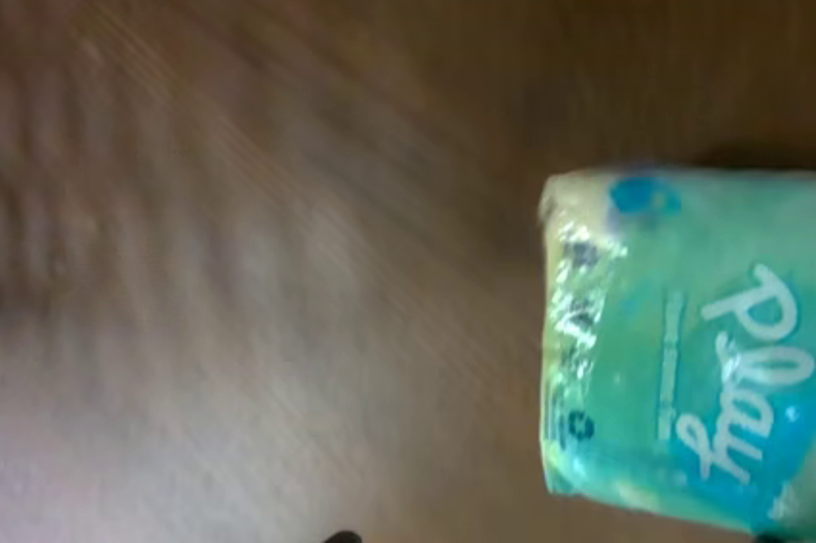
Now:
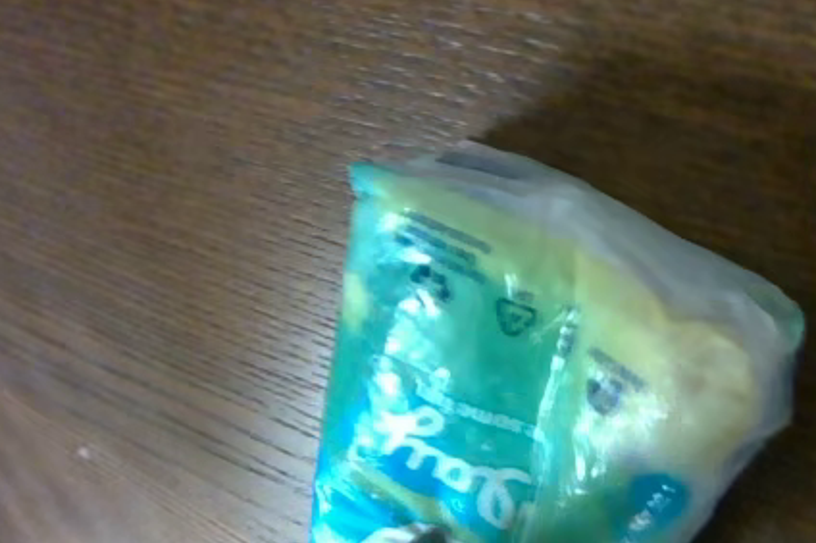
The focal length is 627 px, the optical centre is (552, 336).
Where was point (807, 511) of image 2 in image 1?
out of view
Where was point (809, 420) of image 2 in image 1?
out of view
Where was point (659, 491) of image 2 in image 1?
moved
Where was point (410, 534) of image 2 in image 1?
moved
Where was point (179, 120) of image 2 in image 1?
out of view
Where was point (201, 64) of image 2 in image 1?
out of view
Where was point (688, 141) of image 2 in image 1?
out of view
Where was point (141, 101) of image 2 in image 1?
out of view
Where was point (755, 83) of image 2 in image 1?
out of view
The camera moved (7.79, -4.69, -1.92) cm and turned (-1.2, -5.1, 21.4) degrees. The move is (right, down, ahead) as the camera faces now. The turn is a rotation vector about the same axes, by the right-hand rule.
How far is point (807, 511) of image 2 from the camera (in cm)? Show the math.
Same point in image 1: out of view, so can't triangulate
Depth by eye: about 8.5 cm
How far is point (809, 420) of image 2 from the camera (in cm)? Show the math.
Same point in image 1: out of view, so can't triangulate
Depth by eye: about 8.0 cm
